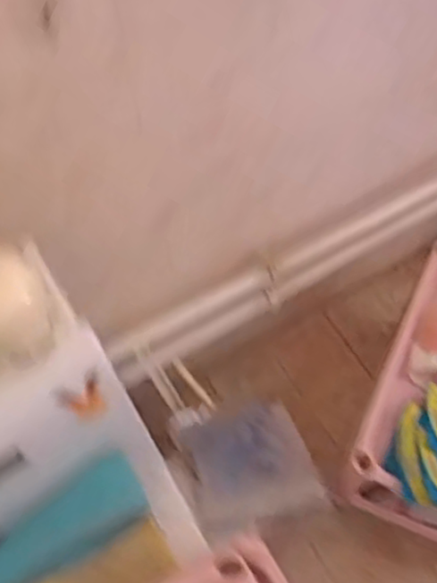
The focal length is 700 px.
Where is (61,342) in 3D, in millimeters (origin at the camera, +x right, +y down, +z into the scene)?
(-147, 49, 667)

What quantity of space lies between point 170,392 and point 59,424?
0.545m

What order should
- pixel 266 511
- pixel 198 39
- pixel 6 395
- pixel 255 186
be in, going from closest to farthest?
pixel 6 395 < pixel 198 39 < pixel 255 186 < pixel 266 511

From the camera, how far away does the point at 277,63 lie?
840 millimetres

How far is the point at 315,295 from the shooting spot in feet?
5.061

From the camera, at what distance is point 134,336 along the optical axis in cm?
112.7

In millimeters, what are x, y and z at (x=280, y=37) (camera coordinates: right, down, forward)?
(71, -287, 808)

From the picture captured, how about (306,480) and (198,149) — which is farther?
(306,480)

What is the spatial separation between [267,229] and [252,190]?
0.095 m

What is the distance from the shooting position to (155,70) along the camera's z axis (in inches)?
29.89

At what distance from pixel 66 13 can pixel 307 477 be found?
825mm

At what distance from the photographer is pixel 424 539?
126.4cm

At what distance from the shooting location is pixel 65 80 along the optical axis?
0.693 metres

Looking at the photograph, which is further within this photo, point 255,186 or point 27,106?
point 255,186

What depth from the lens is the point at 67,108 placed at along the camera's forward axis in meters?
0.726

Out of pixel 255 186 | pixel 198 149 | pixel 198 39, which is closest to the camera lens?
pixel 198 39

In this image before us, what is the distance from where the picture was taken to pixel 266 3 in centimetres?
75.1

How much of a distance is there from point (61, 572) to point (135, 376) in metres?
0.451

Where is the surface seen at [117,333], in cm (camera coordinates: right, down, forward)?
(-15.8, 6.8, 111.1)

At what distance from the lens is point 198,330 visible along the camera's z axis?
118.5 cm

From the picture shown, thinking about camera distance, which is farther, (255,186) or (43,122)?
(255,186)

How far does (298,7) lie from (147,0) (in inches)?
7.55

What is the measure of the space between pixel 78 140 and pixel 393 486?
0.688 metres
